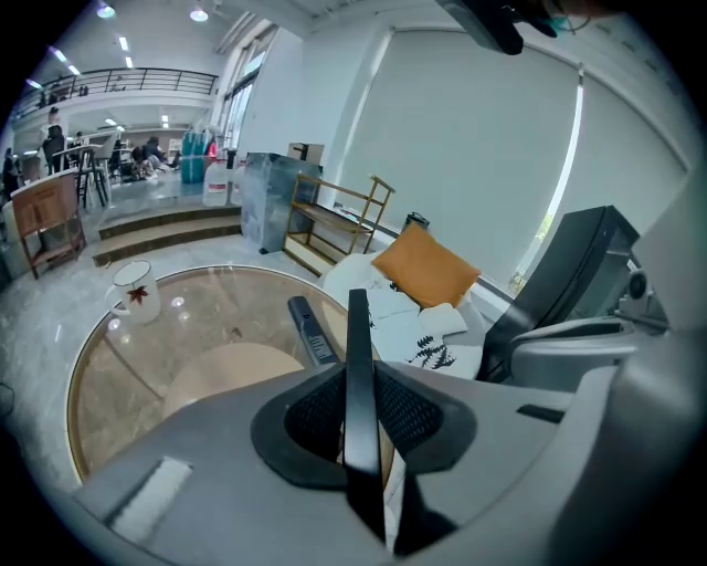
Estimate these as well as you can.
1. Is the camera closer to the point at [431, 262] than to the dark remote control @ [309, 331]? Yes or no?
no
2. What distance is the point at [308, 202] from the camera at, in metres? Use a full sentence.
In this image, the depth of the point at [308, 202] is roughly 1.366 metres.
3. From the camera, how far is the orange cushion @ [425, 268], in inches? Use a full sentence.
Measured from the camera, the orange cushion @ [425, 268] is 35.2 inches away.
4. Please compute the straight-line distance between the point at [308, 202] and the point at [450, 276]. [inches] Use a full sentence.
The 3D distance between the point at [308, 202] and the point at [450, 276] comes to 49.8 inches.
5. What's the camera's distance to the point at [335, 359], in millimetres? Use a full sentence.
In camera coordinates, the point at [335, 359] has a depth of 269 millimetres.
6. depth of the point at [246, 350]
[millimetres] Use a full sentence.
From the lens, the point at [246, 350] is about 452 millimetres away.
